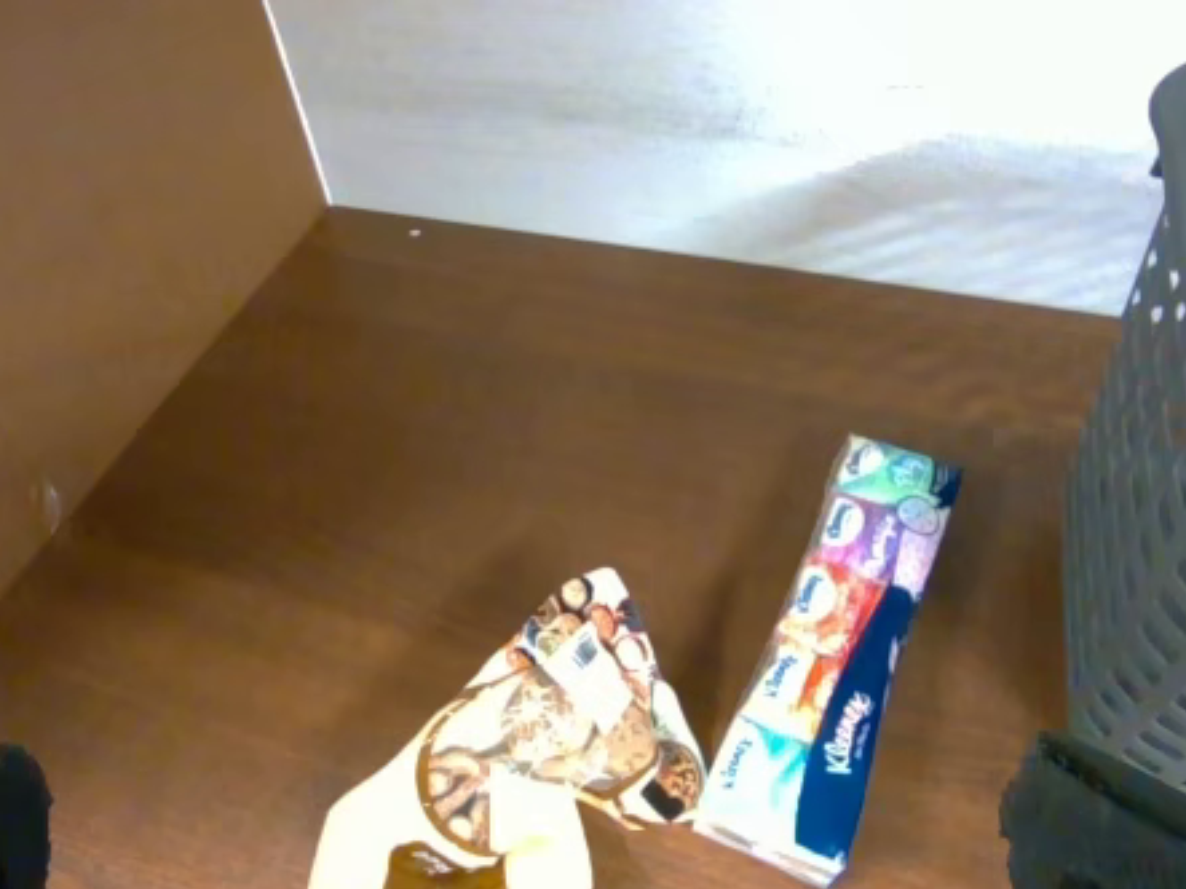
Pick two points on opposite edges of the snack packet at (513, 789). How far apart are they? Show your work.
True span ≈ 11.1 cm
Opposite edges: (440, 714), (591, 869)
Span in pixels = √((591 − 440)² + (869 − 714)²) = 216 px
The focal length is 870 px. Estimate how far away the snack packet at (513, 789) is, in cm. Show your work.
Depth = focal length × true span / span in pixels = 870 × 11.1 / 216 = 44.7 cm
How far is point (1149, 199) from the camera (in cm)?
60.8
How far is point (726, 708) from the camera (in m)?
0.51
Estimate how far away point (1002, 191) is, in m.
0.64
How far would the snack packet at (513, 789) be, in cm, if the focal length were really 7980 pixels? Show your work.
Depth = focal length × true span / span in pixels = 7980 × 11.1 / 216 = 410.1 cm
